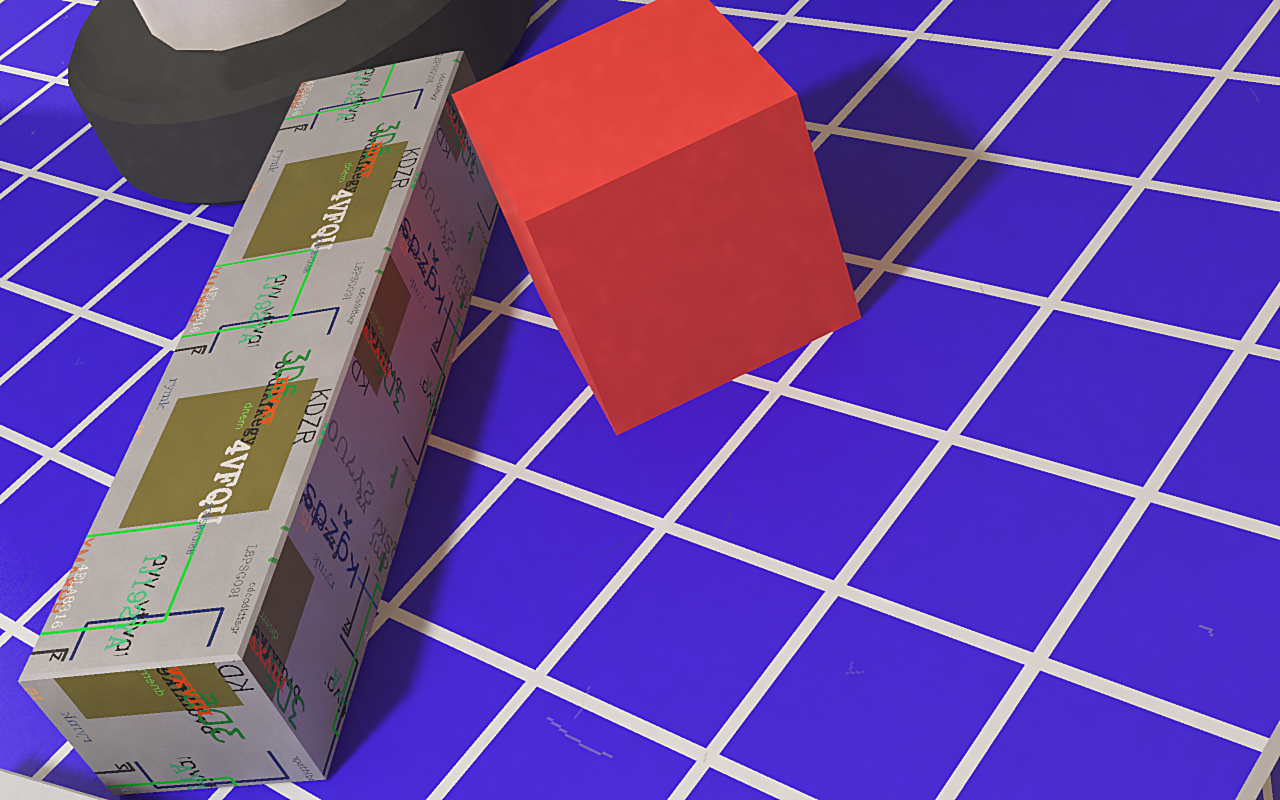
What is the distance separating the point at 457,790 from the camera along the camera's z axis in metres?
0.316

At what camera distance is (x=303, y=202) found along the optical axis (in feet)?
1.342

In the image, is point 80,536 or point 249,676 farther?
point 80,536

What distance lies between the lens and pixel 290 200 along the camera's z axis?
0.411 meters

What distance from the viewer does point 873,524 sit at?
0.333m

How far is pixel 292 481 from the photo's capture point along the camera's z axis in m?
0.334

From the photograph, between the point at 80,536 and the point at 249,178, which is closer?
the point at 80,536

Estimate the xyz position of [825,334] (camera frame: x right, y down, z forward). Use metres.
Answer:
(0.040, -0.014, 0.377)

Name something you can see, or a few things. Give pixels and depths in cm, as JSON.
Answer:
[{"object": "block", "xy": [663, 204], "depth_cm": 34.5}]

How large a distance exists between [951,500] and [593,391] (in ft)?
0.289

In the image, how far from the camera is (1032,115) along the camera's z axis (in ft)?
1.354

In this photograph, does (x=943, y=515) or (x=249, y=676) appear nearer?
(x=249, y=676)

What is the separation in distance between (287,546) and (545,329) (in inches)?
4.11

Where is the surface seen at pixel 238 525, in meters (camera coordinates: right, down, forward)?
(-0.075, 0.023, 0.329)

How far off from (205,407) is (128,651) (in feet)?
0.211

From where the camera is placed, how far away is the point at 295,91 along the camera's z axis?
46.4 centimetres

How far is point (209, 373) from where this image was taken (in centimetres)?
36.9

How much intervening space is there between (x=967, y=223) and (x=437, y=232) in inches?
4.78
